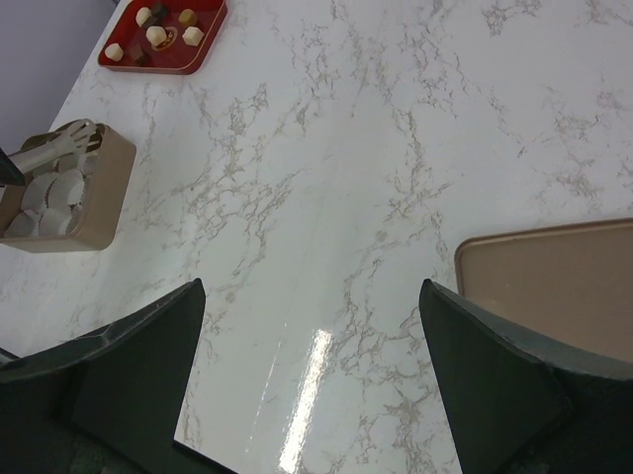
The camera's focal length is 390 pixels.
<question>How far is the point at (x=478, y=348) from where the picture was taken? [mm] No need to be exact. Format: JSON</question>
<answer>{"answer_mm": 97}</answer>
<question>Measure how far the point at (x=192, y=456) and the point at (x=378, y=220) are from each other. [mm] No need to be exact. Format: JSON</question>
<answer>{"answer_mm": 329}</answer>
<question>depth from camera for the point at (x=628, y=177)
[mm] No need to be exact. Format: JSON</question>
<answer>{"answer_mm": 369}</answer>
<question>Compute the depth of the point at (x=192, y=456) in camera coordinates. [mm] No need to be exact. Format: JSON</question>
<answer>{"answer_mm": 414}</answer>
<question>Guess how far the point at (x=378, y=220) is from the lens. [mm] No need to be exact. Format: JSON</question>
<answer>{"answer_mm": 438}</answer>
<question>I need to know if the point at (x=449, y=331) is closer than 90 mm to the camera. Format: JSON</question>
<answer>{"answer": false}</answer>
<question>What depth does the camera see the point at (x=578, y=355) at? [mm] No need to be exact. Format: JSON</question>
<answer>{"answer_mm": 79}</answer>
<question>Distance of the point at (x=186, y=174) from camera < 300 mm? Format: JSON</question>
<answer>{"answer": false}</answer>
